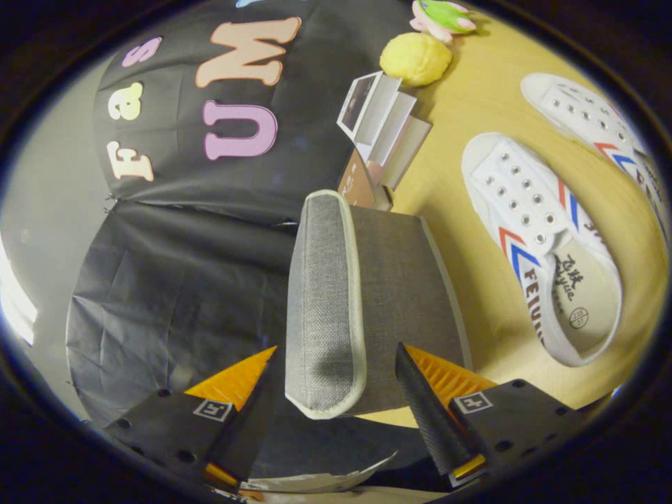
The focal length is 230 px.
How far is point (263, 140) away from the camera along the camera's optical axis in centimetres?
78.7

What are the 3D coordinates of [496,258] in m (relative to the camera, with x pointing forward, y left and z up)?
(0.198, -0.168, -0.006)

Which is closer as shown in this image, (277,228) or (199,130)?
(199,130)

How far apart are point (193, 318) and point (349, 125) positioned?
2.952ft

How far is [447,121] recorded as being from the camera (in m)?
0.276

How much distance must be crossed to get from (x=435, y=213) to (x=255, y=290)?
781 mm

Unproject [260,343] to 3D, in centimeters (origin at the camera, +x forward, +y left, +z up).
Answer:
(75.8, 28.1, -38.5)

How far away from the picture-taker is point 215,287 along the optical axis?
848 mm

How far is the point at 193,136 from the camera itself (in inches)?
27.99

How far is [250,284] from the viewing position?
893 millimetres

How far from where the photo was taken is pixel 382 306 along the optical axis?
20.5 centimetres

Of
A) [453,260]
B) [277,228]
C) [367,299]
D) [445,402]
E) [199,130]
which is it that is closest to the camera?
[445,402]

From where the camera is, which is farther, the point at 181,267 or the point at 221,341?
the point at 181,267

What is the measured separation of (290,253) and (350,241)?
84.9 cm

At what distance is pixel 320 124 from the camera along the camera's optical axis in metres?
0.744

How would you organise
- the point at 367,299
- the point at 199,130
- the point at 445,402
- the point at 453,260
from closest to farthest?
the point at 445,402
the point at 367,299
the point at 453,260
the point at 199,130

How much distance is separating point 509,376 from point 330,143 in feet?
3.076

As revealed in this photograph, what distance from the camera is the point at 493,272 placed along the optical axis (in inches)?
7.89

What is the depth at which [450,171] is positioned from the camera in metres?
0.282

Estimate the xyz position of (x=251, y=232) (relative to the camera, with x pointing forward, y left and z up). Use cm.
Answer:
(102.6, 39.5, 11.0)

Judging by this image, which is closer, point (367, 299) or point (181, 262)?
point (367, 299)

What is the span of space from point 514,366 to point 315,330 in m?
0.195

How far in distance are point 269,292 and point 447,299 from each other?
0.777 m
